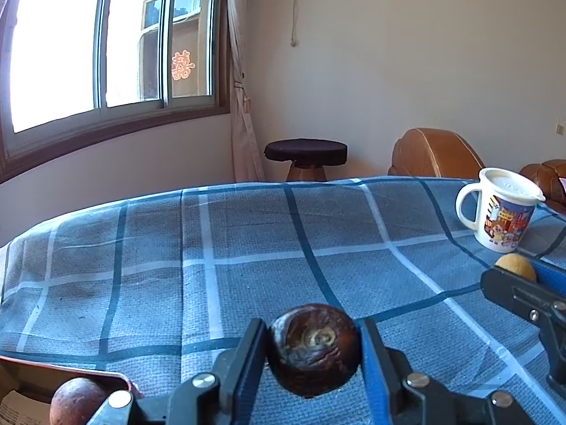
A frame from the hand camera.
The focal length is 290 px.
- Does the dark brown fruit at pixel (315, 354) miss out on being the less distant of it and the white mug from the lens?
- No
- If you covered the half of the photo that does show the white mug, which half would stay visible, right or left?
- Left
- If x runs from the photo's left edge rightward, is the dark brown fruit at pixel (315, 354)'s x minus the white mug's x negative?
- Yes
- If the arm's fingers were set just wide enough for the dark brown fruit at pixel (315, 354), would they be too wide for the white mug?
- No
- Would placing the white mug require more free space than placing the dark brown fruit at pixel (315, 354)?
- Yes
